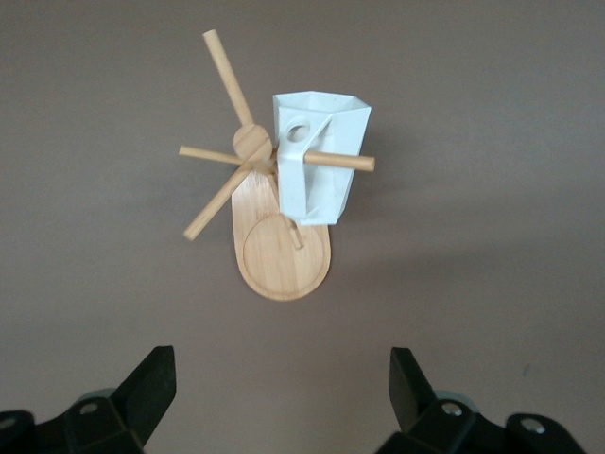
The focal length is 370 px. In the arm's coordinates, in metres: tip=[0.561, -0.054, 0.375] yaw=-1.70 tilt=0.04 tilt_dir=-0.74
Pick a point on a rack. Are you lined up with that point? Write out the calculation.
Rack: at (285, 265)
Spot straight below the gripper: (292, 260)
Offset right in the image ≈ -0.010 m
Offset up in the image ≈ -0.006 m
Image right, in the arm's axes = (cos(yaw), sin(yaw)) = (cos(-1.70), sin(-1.70)) = (-0.129, -0.992)
Image up, in the arm's axes = (-sin(yaw), cos(yaw)) = (0.992, -0.129)
Move = offset right × image right + offset up × image up = -0.010 × (-0.129, -0.992) + (-0.006) × (0.992, -0.129) = (-0.005, 0.011) m
New position = tip + move = (0.561, -0.054) + (-0.005, 0.011) = (0.556, -0.043) m
Length of the move = √((-0.005)² + 0.011²) = 0.012 m
Lined up (within 0.02 m)? 0.012 < 0.02, so yes
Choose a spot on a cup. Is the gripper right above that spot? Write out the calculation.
Cup: at (321, 184)
Spot straight below the gripper: (292, 260)
Offset right in the image ≈ 0.028 m
Offset up in the image ≈ 0.091 m
Image right, in the arm's axes = (cos(yaw), sin(yaw)) = (cos(-1.70), sin(-1.70)) = (-0.129, -0.992)
Image up, in the arm's axes = (-sin(yaw), cos(yaw)) = (0.992, -0.129)
Move = offset right × image right + offset up × image up = 0.028 × (-0.129, -0.992) + 0.091 × (0.992, -0.129) = (0.087, -0.040) m
New position = tip + move = (0.561, -0.054) + (0.087, -0.040) = (0.648, -0.094) m
Length of the move = √(0.087² + (-0.040)²) = 0.096 m
Lined up (within 0.02 m)? 0.096 ≥ 0.02, so no
